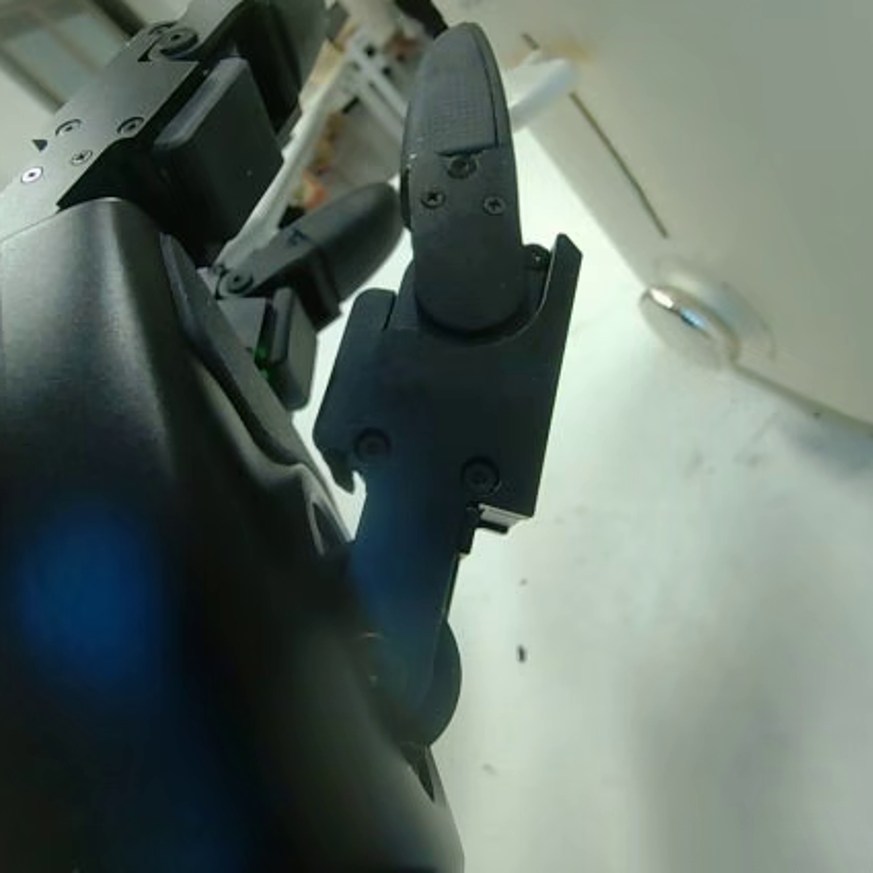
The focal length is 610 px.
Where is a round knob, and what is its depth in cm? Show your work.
Location: (680, 319)
Endpoints: (645, 291), (731, 360)
Size in the image = sqrt((731 - 645)^2 + (360 - 291)^2) = 110 px
Real size: about 2.4 cm
Depth = focal length * real size / size in the image = 610 * 2.4 / 110 = 13.3 cm
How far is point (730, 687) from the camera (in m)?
0.111
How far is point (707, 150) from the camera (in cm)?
9.7
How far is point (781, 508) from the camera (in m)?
0.126
